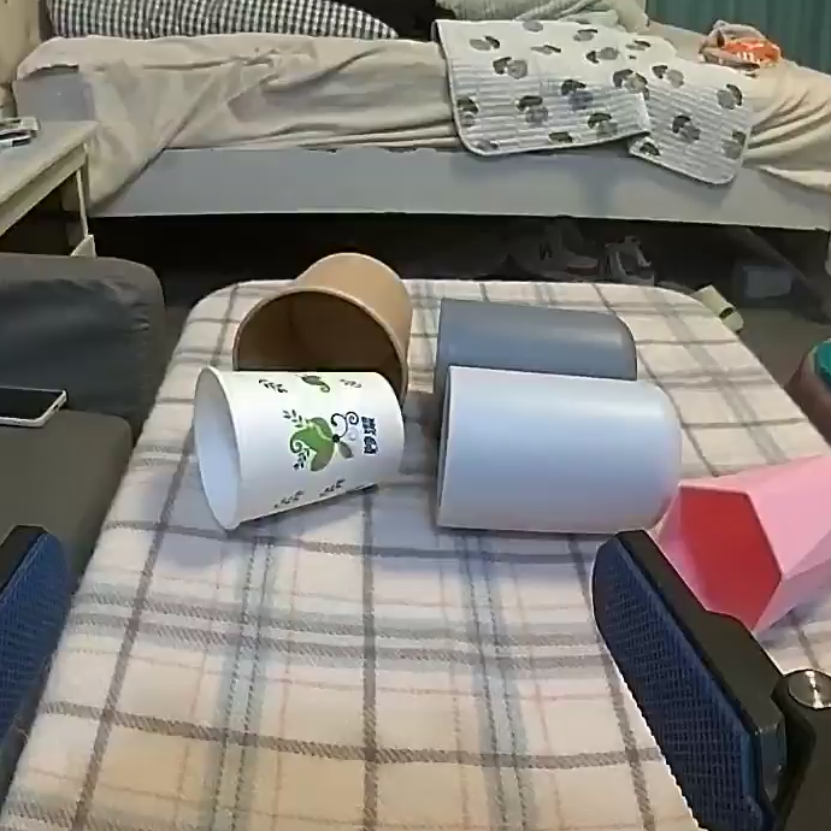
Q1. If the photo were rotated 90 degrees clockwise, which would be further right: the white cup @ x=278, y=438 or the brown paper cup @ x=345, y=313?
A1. the brown paper cup

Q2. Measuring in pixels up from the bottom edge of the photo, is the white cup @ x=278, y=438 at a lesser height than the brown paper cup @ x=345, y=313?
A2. yes

